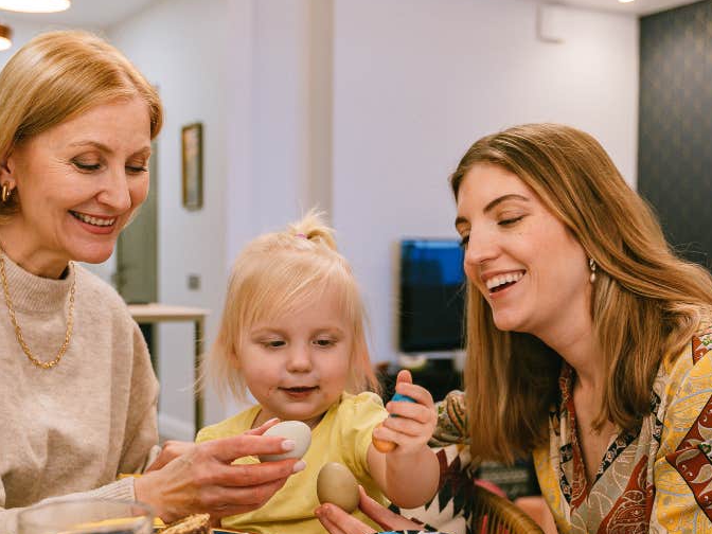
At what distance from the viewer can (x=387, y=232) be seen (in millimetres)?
6514

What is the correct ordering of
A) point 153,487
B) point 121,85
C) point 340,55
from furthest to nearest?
point 340,55
point 121,85
point 153,487

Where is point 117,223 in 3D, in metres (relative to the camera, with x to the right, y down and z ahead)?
(-0.41, -0.08, 1.61)

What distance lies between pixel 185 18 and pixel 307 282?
541 cm

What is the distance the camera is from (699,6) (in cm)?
707

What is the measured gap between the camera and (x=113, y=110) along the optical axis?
153 cm

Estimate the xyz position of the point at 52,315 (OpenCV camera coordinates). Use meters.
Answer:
(-0.52, 0.08, 1.59)

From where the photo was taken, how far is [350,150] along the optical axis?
6341 mm

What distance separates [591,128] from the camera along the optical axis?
24.3 ft

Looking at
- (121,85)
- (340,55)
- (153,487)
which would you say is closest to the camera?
(153,487)

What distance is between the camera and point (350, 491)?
1528 mm

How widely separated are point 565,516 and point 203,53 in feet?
17.8

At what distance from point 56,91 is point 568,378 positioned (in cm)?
96

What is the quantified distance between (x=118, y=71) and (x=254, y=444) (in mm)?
719

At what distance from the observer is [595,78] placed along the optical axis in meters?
7.41

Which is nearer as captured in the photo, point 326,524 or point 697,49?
point 326,524

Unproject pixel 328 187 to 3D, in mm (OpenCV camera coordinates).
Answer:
(-183, -539, 6339)

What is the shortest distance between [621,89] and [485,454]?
642 centimetres

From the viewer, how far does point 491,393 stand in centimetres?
163

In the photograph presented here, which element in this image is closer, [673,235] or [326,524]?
[326,524]

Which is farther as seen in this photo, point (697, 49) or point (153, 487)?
point (697, 49)

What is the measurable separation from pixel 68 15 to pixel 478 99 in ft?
11.2

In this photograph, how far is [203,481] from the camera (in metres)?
1.22
